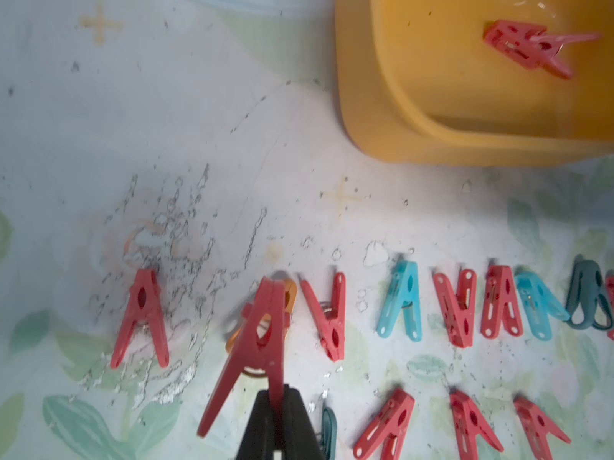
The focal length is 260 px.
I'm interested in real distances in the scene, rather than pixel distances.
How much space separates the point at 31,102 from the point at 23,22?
0.045 metres

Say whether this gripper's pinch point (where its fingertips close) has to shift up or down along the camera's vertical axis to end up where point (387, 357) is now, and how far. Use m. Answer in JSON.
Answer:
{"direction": "down", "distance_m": 0.036}

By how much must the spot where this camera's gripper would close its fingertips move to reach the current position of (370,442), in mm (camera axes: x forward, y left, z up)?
(91, -55, -87)

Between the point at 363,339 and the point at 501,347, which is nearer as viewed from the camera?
the point at 363,339

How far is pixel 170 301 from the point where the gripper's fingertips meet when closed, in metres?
0.099

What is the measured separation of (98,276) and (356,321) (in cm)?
17.4

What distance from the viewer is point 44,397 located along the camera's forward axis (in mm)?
126

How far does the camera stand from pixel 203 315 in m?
0.159

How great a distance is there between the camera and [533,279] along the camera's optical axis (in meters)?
0.238

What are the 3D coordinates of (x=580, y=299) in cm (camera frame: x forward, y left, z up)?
(25.7, -24.1, -5.9)

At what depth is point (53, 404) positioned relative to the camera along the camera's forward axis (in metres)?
0.127

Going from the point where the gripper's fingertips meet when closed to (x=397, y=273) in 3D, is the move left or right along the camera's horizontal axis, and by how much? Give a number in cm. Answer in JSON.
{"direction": "right", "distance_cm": 7.7}

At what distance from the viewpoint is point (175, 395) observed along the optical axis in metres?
0.149

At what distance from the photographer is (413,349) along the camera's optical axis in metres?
0.208

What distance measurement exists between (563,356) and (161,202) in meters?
0.365

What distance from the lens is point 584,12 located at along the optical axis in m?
0.273

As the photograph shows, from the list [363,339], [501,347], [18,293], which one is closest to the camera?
[18,293]

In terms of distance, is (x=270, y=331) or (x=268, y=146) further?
(x=268, y=146)

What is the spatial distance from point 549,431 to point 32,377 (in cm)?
38.2

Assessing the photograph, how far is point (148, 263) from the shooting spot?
0.494ft

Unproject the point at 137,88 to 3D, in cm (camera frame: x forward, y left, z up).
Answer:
(15.7, 10.8, 8.4)

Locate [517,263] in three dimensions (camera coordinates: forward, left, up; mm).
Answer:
(249, -182, -28)

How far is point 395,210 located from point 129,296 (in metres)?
0.196

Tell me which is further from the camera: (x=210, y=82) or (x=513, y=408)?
(x=513, y=408)

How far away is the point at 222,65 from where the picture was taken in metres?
0.176

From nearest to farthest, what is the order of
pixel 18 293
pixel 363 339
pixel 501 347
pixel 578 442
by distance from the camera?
pixel 18 293
pixel 363 339
pixel 501 347
pixel 578 442

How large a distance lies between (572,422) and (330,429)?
0.801 feet
